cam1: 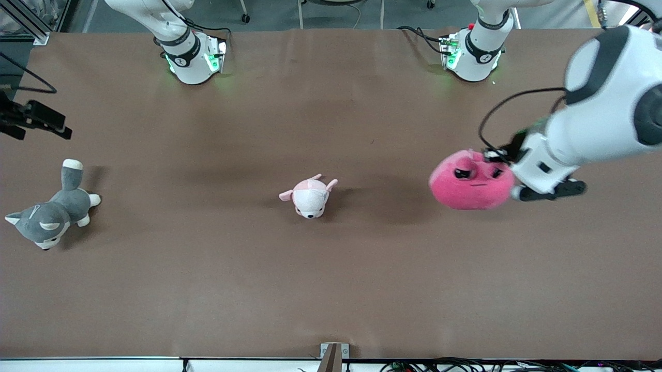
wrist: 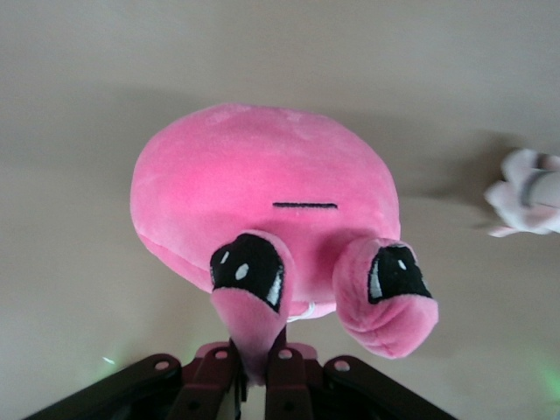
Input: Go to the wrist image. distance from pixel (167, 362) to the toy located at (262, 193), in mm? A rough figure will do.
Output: I'd say 85 millimetres.
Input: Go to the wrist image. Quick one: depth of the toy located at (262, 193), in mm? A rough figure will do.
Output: I'd estimate 166 millimetres.
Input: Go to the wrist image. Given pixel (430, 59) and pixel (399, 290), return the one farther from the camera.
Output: Pixel (430, 59), it's more distant.
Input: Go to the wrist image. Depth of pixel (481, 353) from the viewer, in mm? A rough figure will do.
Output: 704 millimetres, roughly.
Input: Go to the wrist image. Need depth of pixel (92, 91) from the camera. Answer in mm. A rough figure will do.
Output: It's about 456 millimetres away.
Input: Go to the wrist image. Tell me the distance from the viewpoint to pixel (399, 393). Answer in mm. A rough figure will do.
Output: Around 97 millimetres.
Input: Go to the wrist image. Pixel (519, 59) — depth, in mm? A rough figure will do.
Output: 458 millimetres or so.
